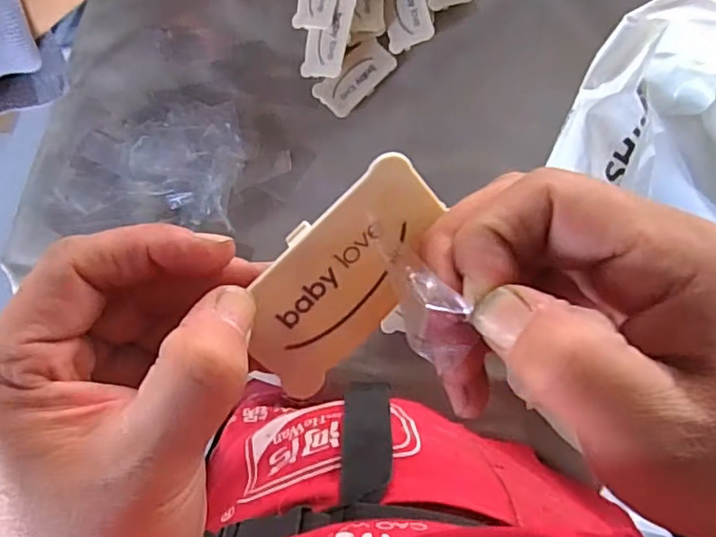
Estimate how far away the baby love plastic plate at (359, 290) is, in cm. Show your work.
Endpoints: (427, 184), (256, 363)
Real size ≈ 7.4 cm
Size in the image = sqrt((427 - 256)^2 + (363 - 184)^2) = 248 px
Focal length ≈ 600 px
Distance = focal length * real size / size in the image = 600 * 7.4 / 248 = 17.9 cm
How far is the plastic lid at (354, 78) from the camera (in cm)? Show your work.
Endpoints: (324, 106), (386, 49)
Real size ≈ 7.8 cm
Size in the image = sqrt((386 - 324)^2 + (106 - 49)^2) = 84 px
Distance = focal length * real size / size in the image = 600 * 7.8 / 84 = 55.7 cm
